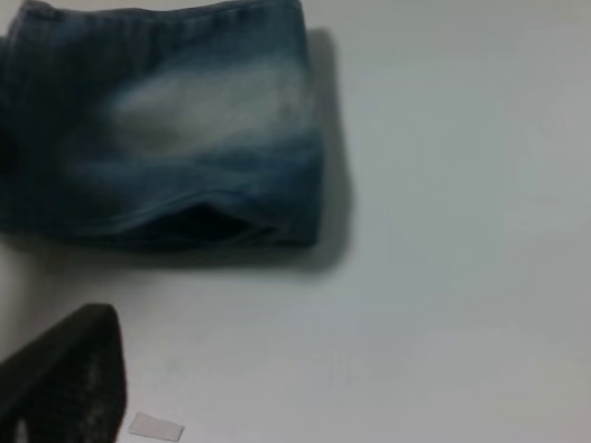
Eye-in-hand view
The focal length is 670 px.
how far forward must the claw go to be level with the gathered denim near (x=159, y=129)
The gathered denim near (x=159, y=129): 37.1 centimetres.
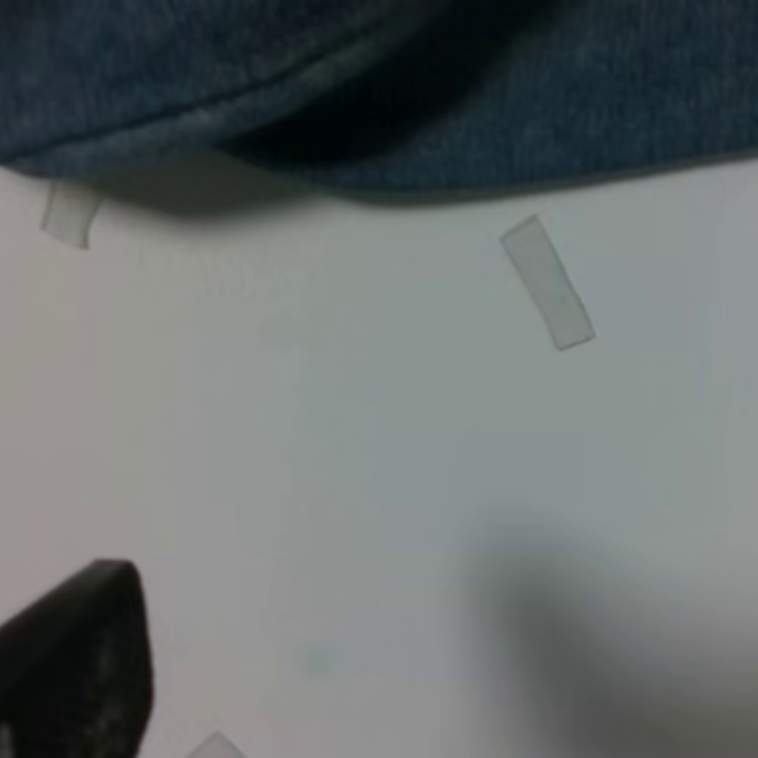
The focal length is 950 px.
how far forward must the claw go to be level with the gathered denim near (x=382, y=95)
The gathered denim near (x=382, y=95): 9.8 centimetres.
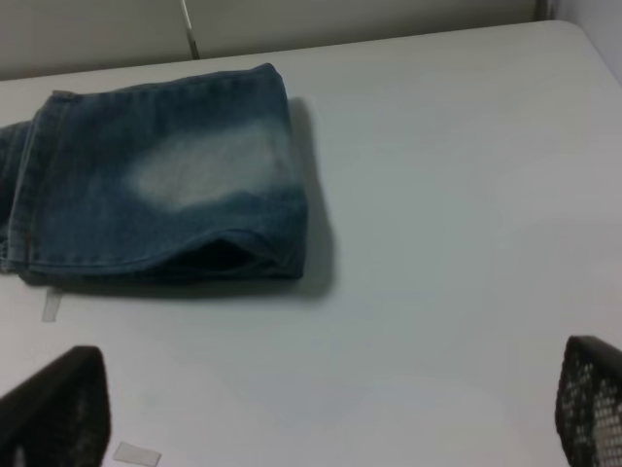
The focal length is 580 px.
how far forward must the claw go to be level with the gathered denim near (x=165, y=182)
The gathered denim near (x=165, y=182): 38.1 centimetres.
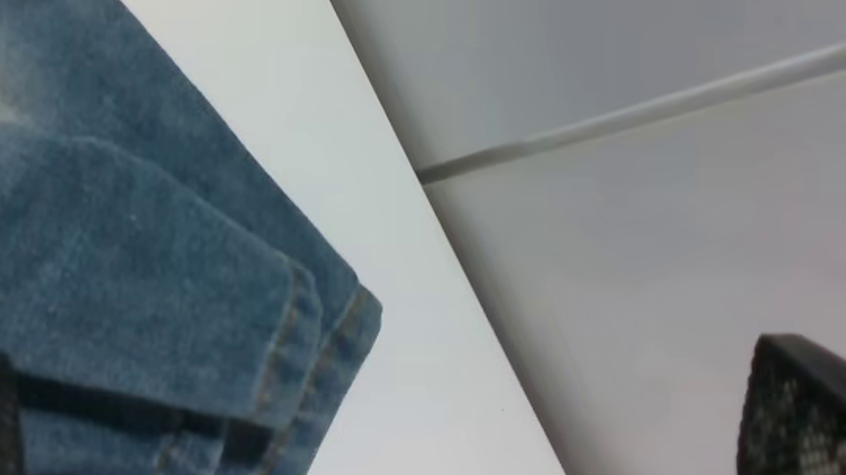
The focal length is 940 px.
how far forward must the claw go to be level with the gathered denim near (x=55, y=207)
The gathered denim near (x=55, y=207): 12.3 centimetres.
